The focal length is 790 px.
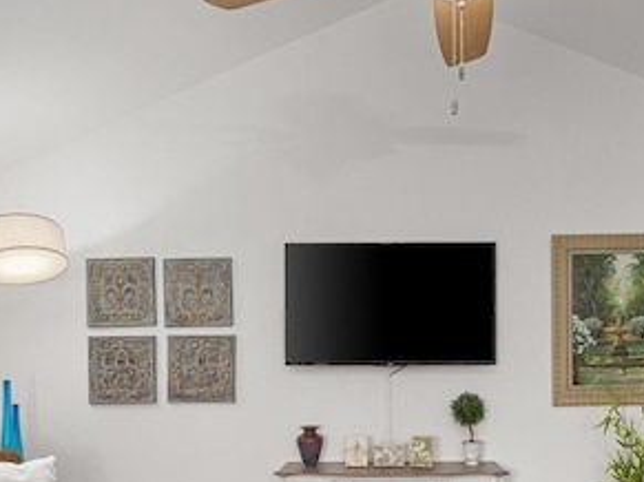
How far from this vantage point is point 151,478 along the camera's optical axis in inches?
180

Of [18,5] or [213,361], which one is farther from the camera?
[213,361]

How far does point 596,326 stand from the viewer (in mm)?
4429

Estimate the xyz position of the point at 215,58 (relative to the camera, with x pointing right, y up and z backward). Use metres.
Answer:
(-0.58, 0.99, -4.60)

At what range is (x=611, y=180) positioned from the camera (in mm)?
4548

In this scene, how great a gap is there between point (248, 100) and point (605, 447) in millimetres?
2877

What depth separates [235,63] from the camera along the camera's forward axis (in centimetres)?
477

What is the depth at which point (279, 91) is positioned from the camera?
15.7ft

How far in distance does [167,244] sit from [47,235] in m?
0.76

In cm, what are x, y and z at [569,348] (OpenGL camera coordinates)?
(142, -61, -442)

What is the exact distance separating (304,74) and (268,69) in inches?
8.2

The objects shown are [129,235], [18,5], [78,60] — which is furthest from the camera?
[129,235]

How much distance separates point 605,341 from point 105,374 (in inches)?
114

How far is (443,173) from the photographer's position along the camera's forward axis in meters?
4.64

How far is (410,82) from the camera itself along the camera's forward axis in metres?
4.73

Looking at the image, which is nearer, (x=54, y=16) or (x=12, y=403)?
(x=54, y=16)

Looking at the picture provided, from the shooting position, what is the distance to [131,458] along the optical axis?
4.59 meters

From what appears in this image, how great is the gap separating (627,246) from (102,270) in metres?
3.03

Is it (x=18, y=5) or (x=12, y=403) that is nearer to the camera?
(x=18, y=5)

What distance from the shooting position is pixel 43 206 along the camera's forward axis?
4.82 m

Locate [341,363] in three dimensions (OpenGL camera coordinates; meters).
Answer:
(0.12, -0.70, -4.45)

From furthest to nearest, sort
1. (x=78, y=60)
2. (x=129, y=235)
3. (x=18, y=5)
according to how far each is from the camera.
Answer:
(x=129, y=235)
(x=78, y=60)
(x=18, y=5)

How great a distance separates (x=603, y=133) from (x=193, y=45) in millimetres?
2325
